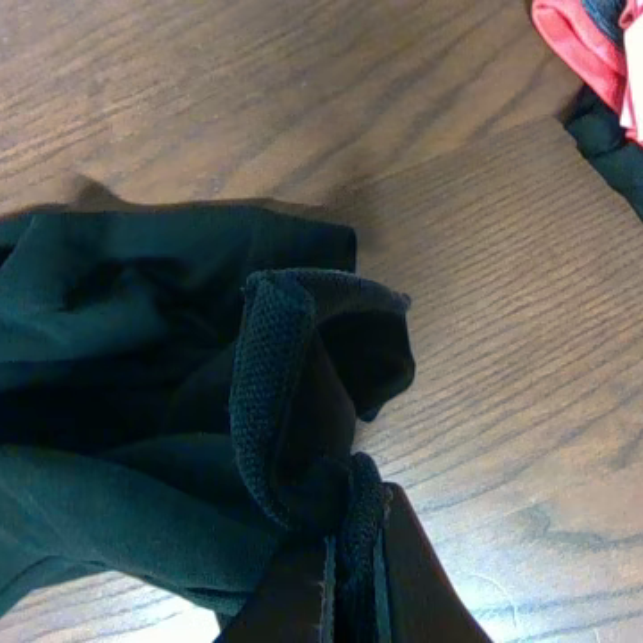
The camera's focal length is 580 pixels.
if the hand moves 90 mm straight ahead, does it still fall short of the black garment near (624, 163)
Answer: Yep.
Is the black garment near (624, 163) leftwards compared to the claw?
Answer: Nope.
